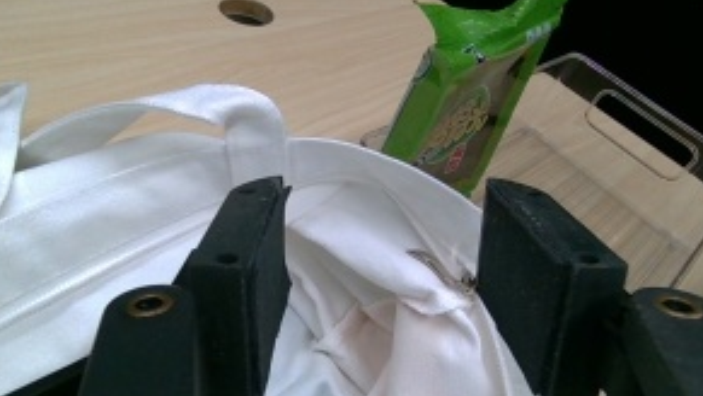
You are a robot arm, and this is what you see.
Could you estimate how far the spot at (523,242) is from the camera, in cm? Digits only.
9.1
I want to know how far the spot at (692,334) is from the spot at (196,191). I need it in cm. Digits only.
18.0
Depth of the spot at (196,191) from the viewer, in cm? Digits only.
21.0
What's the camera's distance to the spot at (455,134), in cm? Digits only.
29.7
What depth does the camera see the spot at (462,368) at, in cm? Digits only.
20.8
